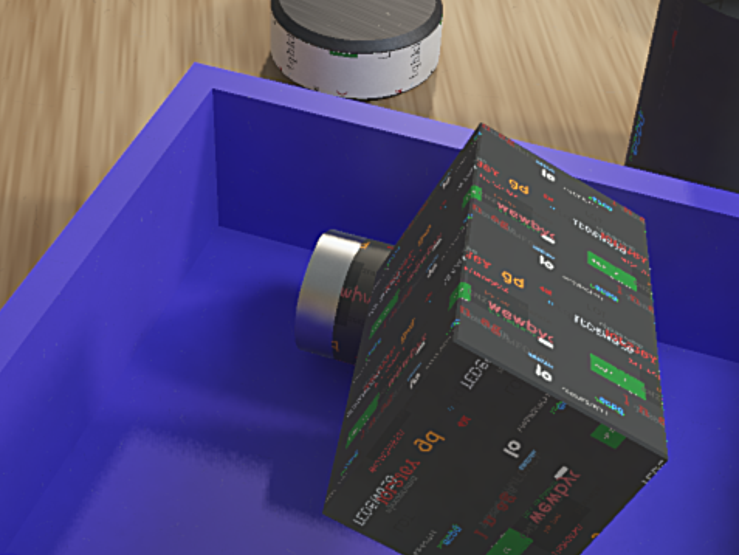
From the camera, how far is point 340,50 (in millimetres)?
651

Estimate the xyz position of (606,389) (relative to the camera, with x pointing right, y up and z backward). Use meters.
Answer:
(0.063, -0.030, -0.362)

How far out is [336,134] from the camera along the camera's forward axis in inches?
21.40

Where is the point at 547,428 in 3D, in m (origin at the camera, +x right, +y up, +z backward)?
(0.046, -0.039, -0.353)

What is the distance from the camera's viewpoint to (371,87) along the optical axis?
66.5 cm

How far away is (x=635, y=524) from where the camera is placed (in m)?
0.489

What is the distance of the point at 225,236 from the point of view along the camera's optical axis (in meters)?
0.594

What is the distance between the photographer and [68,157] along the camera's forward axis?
0.633m

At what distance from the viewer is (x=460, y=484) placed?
1.200 ft

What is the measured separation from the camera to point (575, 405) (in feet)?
1.144

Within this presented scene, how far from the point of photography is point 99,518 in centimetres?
48.2
